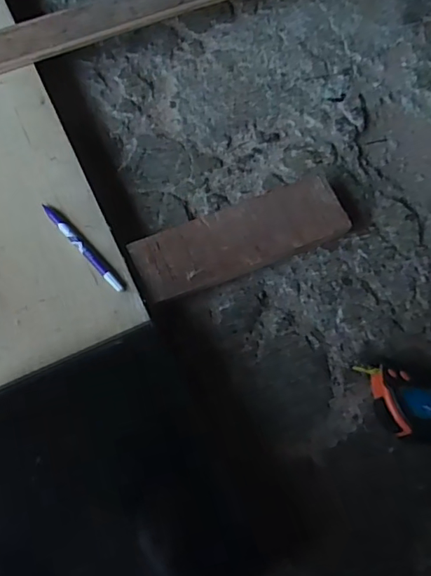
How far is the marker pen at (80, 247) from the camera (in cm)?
55.2
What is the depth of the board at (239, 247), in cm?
58.7
